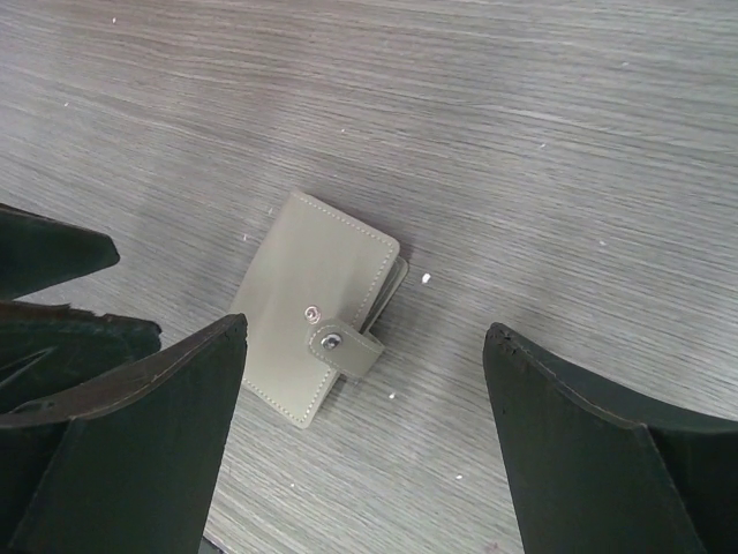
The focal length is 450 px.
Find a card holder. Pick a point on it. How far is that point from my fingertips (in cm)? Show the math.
Where the fingertips would meet: at (362, 331), depth ≈ 14.9 cm
Card holder: at (324, 274), depth ≈ 22.4 cm
Forward = object depth - fingertip depth = 22.4 - 14.9 = 7.5 cm
Right of the fingertips ≈ -2.0 cm
Down from the fingertips ≈ -1.9 cm
Straight-line distance = sqrt(forward^2 + right^2 + down^2) = sqrt(7.5^2 + (-2.0)^2 + (-1.9)^2) = 8.0 cm
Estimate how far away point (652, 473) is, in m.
0.06
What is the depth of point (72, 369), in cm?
15.5
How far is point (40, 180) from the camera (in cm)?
34.4
